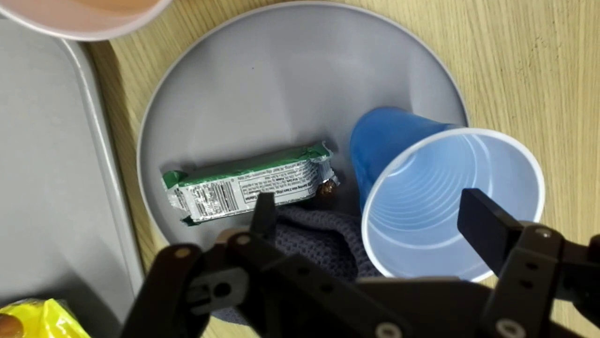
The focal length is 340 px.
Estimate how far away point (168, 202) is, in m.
0.284
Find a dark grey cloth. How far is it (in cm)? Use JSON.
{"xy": [318, 239], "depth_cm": 24.1}
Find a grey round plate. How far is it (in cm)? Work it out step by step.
Location: (281, 70)
Edge pixels: (137, 148), (452, 80)
Size in pixels = sqrt((452 - 137)^2 + (148 - 80)^2) = 322 px
True size: about 23.9 cm
Distance from the camera = focal length * true size / size in pixels = 340 * 23.9 / 322 = 25.2 cm
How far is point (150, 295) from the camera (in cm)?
8.7
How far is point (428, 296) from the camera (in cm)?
8.8
